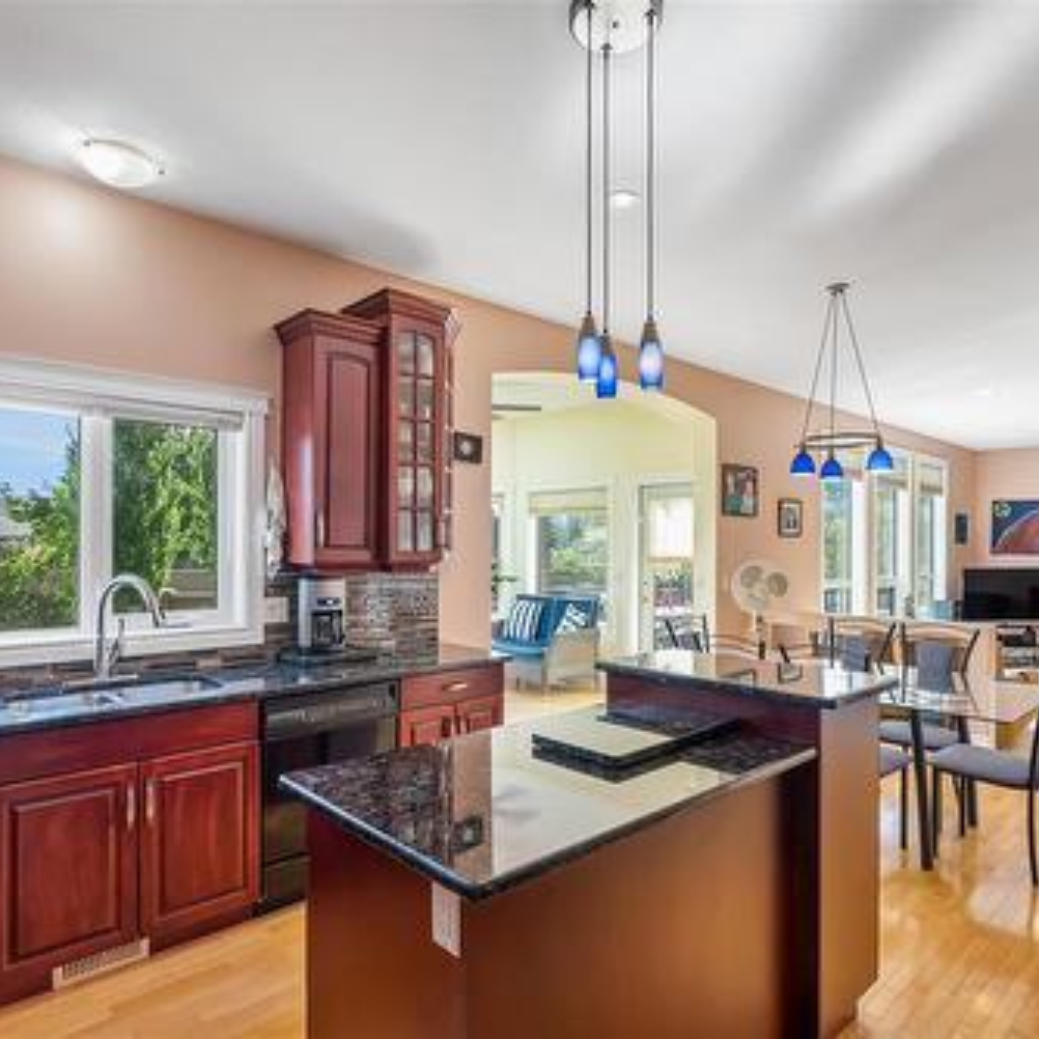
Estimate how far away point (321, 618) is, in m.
3.436
